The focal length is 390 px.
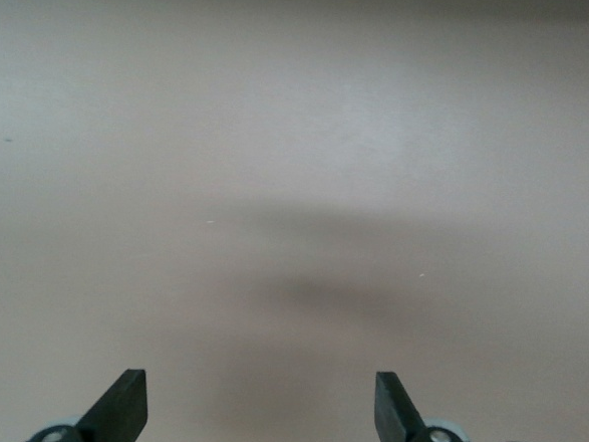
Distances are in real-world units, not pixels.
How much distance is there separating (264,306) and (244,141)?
20.9 centimetres

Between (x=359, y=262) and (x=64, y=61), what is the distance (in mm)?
453

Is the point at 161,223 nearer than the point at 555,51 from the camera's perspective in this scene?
No

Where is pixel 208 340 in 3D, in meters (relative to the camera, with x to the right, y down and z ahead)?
(-0.116, 0.160, 0.514)

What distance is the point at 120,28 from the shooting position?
0.479 metres

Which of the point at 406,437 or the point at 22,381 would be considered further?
the point at 22,381

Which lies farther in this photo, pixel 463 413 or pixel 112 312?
pixel 112 312

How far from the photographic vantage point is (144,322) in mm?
525

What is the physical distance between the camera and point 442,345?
0.470 metres

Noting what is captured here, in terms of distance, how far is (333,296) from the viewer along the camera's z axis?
48.2 cm

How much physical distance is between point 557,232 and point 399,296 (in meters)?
0.187

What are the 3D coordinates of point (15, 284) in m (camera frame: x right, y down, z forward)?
(-0.404, 0.092, 0.548)

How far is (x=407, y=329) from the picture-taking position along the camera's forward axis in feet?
1.555

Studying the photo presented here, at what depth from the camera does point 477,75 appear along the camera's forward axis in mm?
428

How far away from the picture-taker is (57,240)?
529 mm

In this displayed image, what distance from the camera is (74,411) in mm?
560

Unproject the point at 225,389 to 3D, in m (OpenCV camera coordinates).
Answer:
(-0.094, 0.229, 0.519)

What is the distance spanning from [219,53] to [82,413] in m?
0.541

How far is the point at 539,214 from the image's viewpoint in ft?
1.431

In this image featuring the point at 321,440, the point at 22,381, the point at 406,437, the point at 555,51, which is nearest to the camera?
the point at 406,437

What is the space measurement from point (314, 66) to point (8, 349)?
59.3cm

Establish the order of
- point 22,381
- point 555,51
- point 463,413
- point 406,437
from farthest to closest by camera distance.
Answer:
point 22,381 > point 463,413 > point 555,51 > point 406,437

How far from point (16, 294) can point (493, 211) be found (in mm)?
649
